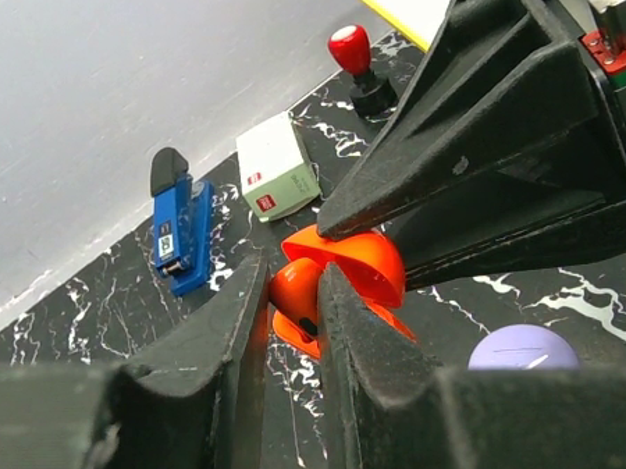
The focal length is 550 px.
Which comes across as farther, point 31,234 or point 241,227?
point 31,234

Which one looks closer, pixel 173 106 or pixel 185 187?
pixel 185 187

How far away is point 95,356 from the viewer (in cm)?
43.6

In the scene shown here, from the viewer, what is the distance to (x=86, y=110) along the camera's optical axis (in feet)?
1.748

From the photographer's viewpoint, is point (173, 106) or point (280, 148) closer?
point (280, 148)

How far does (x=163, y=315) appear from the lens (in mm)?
433

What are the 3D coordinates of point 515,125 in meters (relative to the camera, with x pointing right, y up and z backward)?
(0.048, 0.026, -0.130)

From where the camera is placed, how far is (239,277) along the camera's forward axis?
5.11 inches

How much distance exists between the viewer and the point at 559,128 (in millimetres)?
130

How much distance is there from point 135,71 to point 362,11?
0.272m

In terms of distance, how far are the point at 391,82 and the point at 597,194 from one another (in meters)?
0.402

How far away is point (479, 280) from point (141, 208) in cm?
39.5

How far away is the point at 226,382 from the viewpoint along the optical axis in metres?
0.072

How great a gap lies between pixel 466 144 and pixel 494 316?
7.20 inches

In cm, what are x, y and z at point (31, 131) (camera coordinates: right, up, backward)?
(-27.4, 10.0, -51.7)

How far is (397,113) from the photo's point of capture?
169mm

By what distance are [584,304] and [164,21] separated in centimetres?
45.9

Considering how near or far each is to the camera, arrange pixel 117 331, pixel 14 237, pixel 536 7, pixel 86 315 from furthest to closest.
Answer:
pixel 14 237 → pixel 86 315 → pixel 117 331 → pixel 536 7

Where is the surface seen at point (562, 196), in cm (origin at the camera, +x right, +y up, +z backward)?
(6.9, 1.0, -15.2)

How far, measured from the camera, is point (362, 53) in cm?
46.6

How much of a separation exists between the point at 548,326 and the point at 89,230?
0.470 meters

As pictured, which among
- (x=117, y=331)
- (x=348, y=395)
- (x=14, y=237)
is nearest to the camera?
(x=348, y=395)

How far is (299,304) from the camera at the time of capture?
14.0 centimetres
